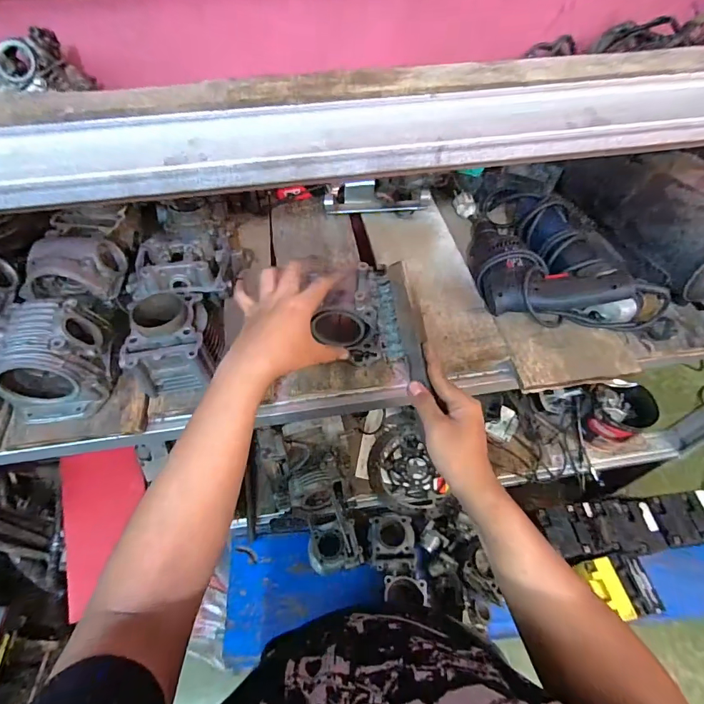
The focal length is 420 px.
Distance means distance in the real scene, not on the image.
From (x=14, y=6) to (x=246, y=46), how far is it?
35.2 centimetres

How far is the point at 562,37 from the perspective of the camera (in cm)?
82.2

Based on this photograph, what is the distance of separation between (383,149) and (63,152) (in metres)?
0.19

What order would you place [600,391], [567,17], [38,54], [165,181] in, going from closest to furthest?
[165,181], [38,54], [567,17], [600,391]

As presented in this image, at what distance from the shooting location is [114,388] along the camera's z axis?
56.9 cm

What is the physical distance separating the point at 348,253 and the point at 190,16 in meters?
0.45

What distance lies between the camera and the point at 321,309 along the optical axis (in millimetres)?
517

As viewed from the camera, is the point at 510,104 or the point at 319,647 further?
the point at 319,647

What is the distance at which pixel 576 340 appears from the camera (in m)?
0.62

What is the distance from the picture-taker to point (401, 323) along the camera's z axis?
0.49 meters

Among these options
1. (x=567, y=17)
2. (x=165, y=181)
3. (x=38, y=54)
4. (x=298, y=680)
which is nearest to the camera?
(x=165, y=181)

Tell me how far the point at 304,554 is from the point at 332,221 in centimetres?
74.7

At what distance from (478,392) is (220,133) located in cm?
49.3

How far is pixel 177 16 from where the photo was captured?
2.208 ft

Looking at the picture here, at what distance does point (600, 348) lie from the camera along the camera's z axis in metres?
0.61

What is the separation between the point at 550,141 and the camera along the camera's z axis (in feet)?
0.89

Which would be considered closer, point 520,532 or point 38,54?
point 520,532

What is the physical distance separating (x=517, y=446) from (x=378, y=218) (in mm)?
693

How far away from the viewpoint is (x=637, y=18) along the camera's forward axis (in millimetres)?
783

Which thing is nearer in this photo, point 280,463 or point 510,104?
point 510,104

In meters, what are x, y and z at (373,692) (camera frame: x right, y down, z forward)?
(0.016, 0.251, 0.308)

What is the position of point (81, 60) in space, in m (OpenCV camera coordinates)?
(-0.473, -0.509, 0.730)

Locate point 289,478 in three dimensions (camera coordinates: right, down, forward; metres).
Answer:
(-0.134, 0.272, 0.898)
